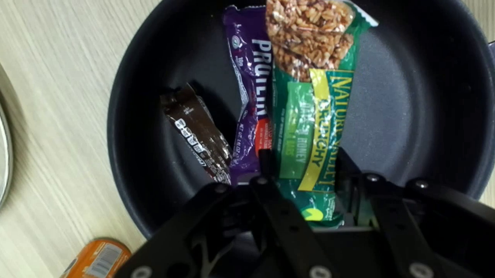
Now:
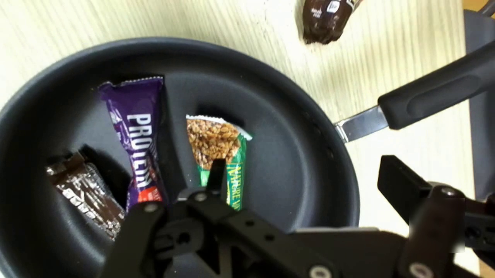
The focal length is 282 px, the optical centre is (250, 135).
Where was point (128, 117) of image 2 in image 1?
[253, 41]
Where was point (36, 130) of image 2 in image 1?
[160, 52]
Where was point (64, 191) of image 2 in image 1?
[176, 121]
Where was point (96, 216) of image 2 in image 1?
[203, 150]
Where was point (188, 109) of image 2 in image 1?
hidden
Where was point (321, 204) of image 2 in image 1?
[434, 151]
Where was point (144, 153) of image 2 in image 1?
[265, 79]
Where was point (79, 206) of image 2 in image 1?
[188, 138]
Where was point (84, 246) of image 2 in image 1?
[181, 186]
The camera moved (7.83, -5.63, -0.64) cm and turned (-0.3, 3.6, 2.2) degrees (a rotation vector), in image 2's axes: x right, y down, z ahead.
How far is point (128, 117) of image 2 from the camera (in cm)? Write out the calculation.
Match in image 1: (253, 41)
Lens distortion: small
Corrected for the turn = (253, 41) rotated by (0.3, -3.6, -2.2) degrees = (232, 39)
Disparity in x = 232 − 128 = 104 px
Pixels from centre = 232 − 250 = -18 px
Depth = (focal length × move right − pixels from centre × move ahead) ÷ disparity = (282 × 7.83 − (-18) × (-0.64)) ÷ 104 = (2208.06 − 11.52) ÷ 104 = 2196.54 ÷ 104 = 21.1 cm
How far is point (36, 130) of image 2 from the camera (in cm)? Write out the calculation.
Match in image 1: (160, 52)
Lens distortion: small
Corrected for the turn = (160, 52) rotated by (0.3, -3.6, -2.2) degrees = (137, 52)
Disparity in x = 137 − 36 = 101 px
Pixels from centre = 137 − 250 = -113 px
Depth = (focal length × move right − pixels from centre × move ahead) ÷ disparity = (282 × 7.83 − (-113) × (-0.64)) ÷ 101 = (2208.06 − 72.32) ÷ 101 = 2135.74 ÷ 101 = 21.1 cm
